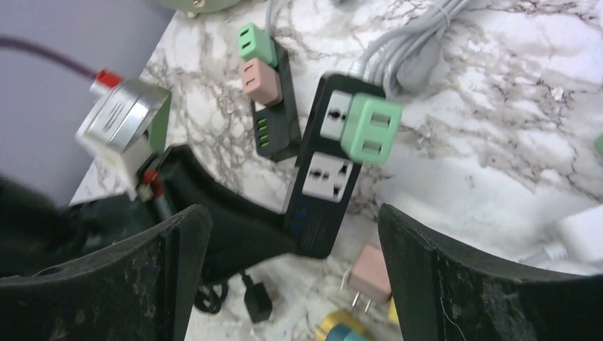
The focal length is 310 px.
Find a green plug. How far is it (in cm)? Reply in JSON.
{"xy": [373, 118], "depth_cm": 21.5}
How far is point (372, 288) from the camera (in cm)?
28.3
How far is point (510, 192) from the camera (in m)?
0.27
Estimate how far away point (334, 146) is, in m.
0.24
